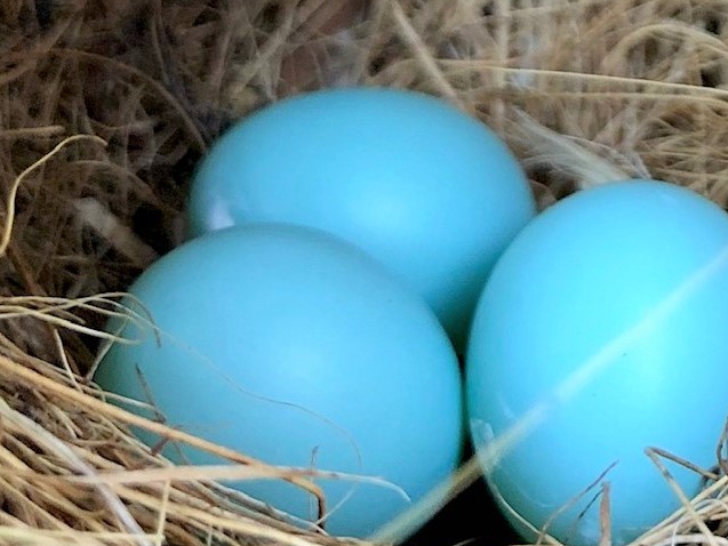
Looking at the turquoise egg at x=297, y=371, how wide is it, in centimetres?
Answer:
2.0
